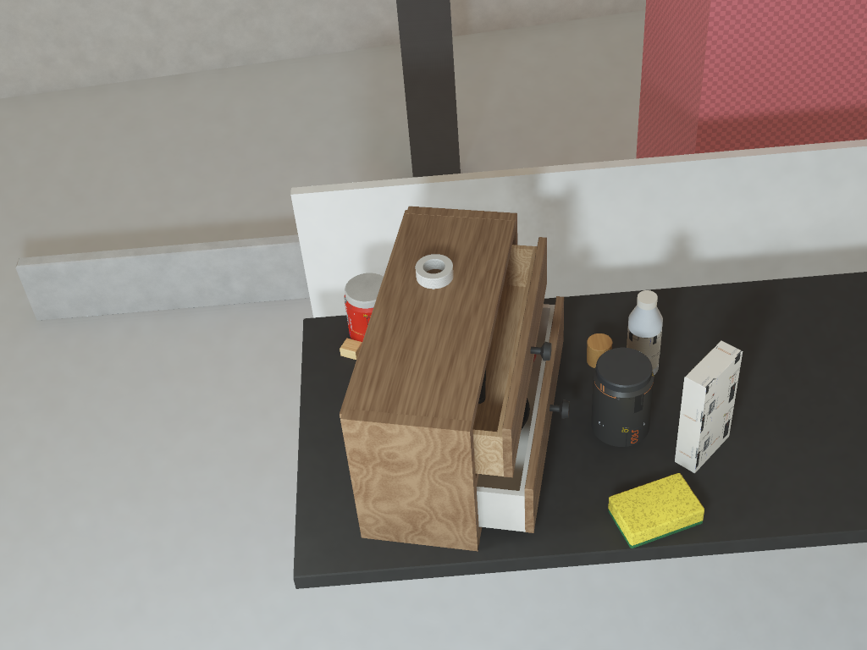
Along the camera's viewing axis, the cylinder at pixel (x=597, y=347) is 1.87 m out.
Along the camera's viewing axis, the bottle at pixel (x=646, y=327) is 1.80 m out.
Along the camera's viewing axis, pixel (x=663, y=482) is 1.68 m out.
Along the camera's viewing axis, the block at pixel (x=350, y=349) is 1.94 m out.
Along the camera's viewing axis, pixel (x=723, y=422) is 1.73 m out.
Along the camera's viewing axis, pixel (x=383, y=359) is 1.59 m out.
Of pixel (x=826, y=532) and pixel (x=401, y=592), the one in front from the camera's view is pixel (x=826, y=532).
Out of pixel (x=347, y=343) and pixel (x=408, y=490), the one further from the camera is pixel (x=347, y=343).
